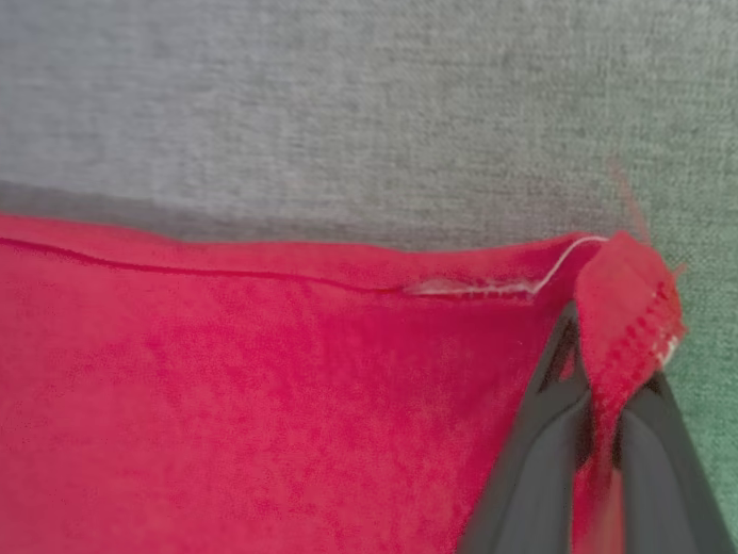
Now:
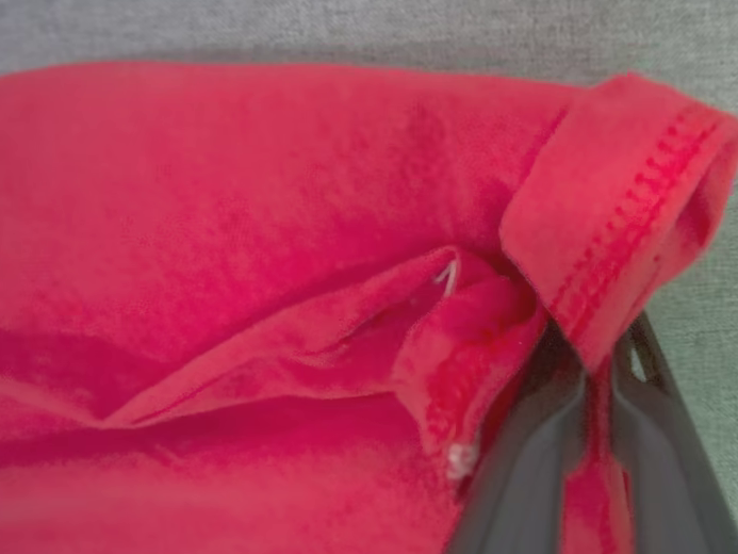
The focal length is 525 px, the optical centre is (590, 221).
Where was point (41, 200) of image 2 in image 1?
out of view
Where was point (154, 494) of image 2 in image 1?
out of view
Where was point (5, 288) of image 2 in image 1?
out of view
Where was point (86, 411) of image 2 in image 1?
out of view
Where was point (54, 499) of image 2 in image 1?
out of view
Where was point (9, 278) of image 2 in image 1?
out of view
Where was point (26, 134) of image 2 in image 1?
out of view
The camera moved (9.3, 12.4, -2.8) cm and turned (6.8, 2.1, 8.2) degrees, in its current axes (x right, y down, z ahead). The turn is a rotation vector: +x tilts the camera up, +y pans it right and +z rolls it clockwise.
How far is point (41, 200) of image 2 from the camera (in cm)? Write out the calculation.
Same point in image 1: out of view, so can't triangulate
Depth by eye: about 11.3 cm
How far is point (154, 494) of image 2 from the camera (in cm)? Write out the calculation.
Same point in image 1: out of view, so can't triangulate
Depth by eye: about 11.3 cm
